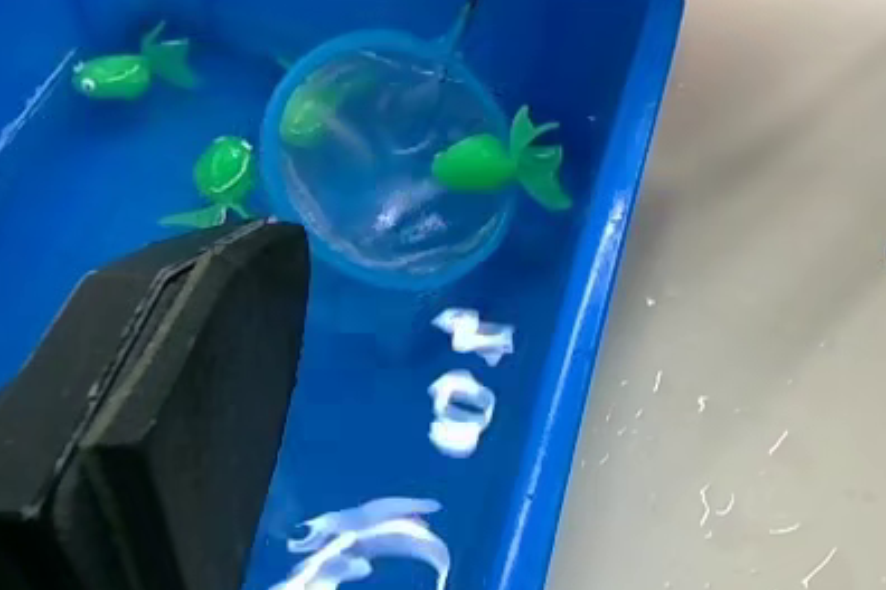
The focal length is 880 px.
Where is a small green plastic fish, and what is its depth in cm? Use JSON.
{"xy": [224, 173], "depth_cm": 25.6}
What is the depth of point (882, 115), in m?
0.373
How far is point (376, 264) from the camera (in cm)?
23.0
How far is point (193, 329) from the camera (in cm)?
6.6
